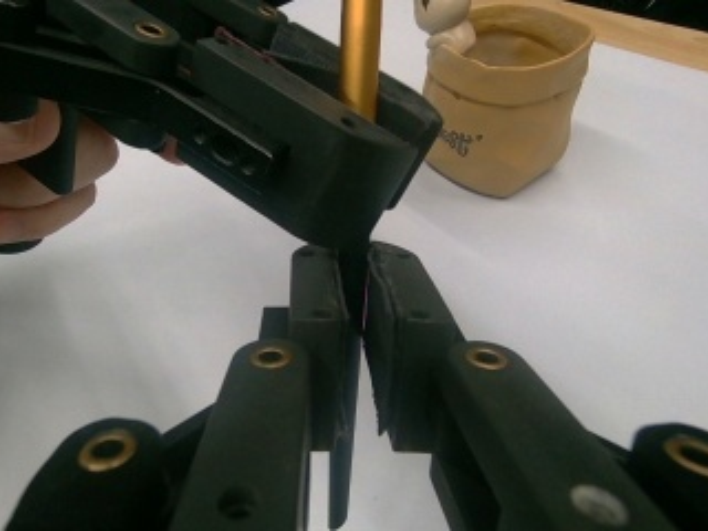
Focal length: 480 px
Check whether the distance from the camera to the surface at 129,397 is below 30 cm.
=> Yes.
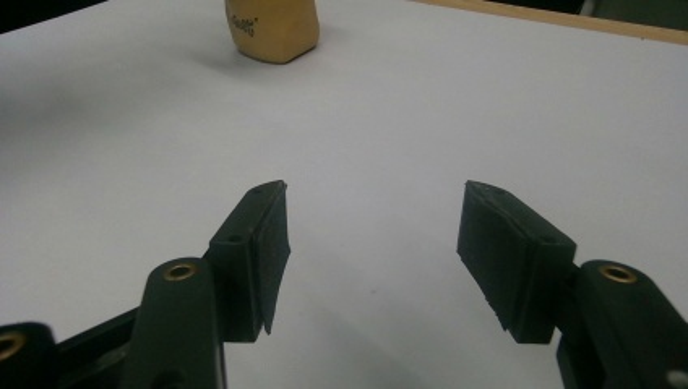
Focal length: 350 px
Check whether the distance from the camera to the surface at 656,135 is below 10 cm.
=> No.
